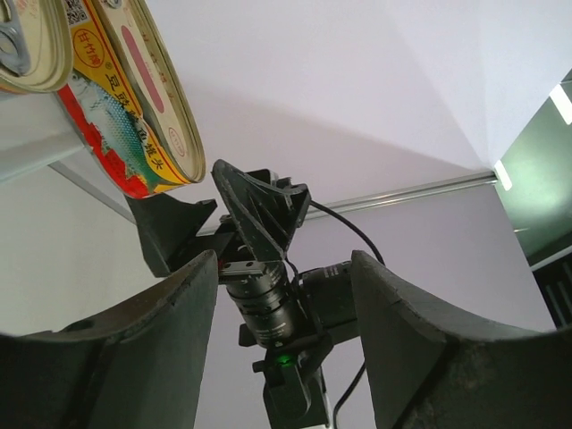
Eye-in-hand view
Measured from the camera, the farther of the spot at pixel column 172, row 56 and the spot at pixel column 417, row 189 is the spot at pixel column 417, row 189.
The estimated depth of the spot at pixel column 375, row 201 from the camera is 942 millimeters.
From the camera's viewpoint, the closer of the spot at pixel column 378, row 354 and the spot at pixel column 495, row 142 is the spot at pixel column 378, row 354.
